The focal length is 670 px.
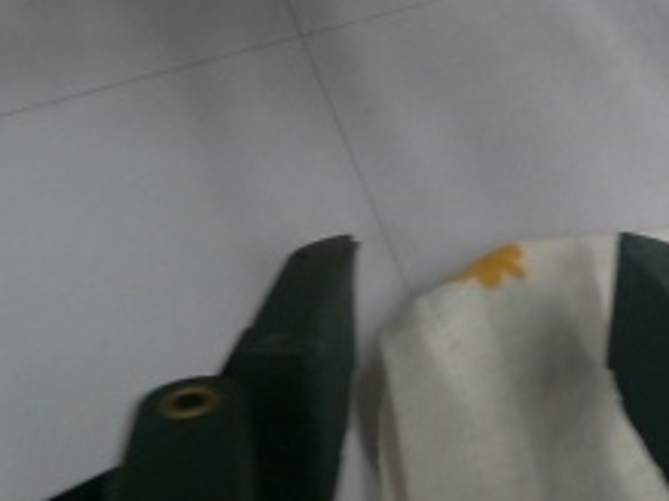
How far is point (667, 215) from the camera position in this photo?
0.122 m

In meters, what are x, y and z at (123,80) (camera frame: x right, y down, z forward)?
(-0.044, -0.036, 0.147)

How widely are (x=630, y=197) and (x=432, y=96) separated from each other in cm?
4.6

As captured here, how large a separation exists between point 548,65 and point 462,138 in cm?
2.8

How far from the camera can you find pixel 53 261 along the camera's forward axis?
5.08 inches

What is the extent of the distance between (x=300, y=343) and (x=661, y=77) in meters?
0.110

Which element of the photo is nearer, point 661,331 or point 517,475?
point 661,331

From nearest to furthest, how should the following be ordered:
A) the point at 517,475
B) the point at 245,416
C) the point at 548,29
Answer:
the point at 245,416
the point at 517,475
the point at 548,29

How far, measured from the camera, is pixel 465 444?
0.105m

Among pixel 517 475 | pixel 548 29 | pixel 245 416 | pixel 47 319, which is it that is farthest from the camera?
pixel 548 29

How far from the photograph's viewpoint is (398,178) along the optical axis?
0.131m

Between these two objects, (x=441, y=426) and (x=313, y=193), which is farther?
(x=313, y=193)

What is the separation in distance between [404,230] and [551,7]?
6.8 cm

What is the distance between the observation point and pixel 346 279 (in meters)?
0.094

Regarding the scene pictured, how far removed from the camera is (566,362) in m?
0.110

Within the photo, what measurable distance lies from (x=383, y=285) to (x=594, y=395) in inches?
1.63

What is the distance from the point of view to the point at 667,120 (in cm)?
13.1

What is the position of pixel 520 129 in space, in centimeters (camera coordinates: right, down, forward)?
(3.9, -2.5, 13.3)

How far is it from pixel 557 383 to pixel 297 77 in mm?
83

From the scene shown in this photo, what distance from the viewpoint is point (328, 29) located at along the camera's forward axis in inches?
5.89

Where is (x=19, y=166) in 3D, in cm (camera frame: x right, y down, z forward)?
(-6.1, -1.7, 13.9)

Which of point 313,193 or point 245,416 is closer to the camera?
point 245,416

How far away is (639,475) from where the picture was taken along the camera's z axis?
92mm
